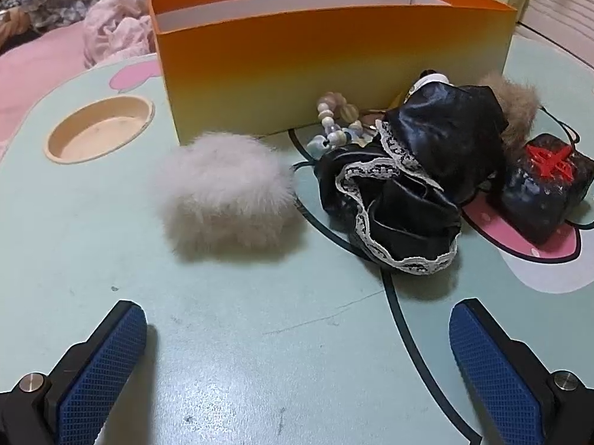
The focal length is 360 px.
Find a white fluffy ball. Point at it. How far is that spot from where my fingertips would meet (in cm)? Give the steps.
Where the fingertips would meet: at (297, 293), depth ≈ 13.1 cm
White fluffy ball: at (227, 190), depth ≈ 12.3 cm
Forward = object depth − fingertip depth = 12.3 − 13.1 = -0.8 cm
Right of the fingertips ≈ -2.4 cm
Down from the fingertips ≈ -3.8 cm
Straight-line distance = √(forward² + right² + down²) = √((-0.8)² + (-2.4)² + (-3.8)²) = 4.6 cm
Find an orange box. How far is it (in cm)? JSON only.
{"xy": [250, 49], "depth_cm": 16.5}
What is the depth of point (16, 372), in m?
0.093
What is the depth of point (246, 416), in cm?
9.2
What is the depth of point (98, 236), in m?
0.144
